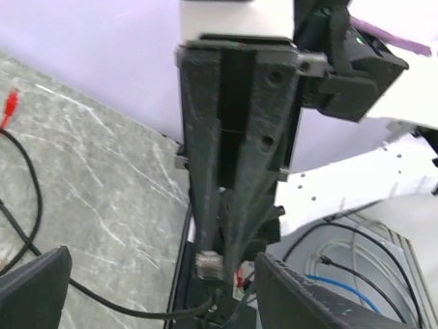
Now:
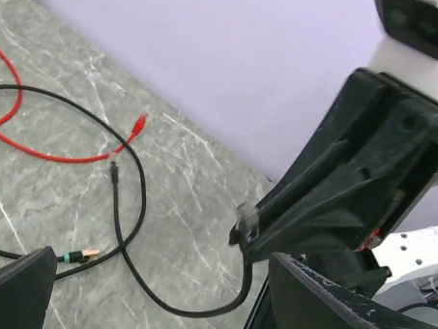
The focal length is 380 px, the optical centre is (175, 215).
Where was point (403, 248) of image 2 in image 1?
[300, 187]
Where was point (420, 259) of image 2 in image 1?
[314, 196]
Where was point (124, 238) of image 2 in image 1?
[27, 236]
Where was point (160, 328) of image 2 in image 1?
[87, 322]
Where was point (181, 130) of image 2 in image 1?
[60, 100]
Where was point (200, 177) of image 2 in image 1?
[93, 149]
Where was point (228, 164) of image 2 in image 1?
[119, 128]
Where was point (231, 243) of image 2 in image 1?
moved
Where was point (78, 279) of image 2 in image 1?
out of view
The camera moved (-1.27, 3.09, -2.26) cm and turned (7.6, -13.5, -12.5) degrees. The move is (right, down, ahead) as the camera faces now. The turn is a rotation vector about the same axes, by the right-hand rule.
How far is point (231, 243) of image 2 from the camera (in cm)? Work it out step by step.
Match in image 1: it moved, so can't triangulate
Depth ≈ 23.2 cm
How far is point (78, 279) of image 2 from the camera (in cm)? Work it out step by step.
Match in image 1: out of view, so can't triangulate
Depth ≈ 43.8 cm
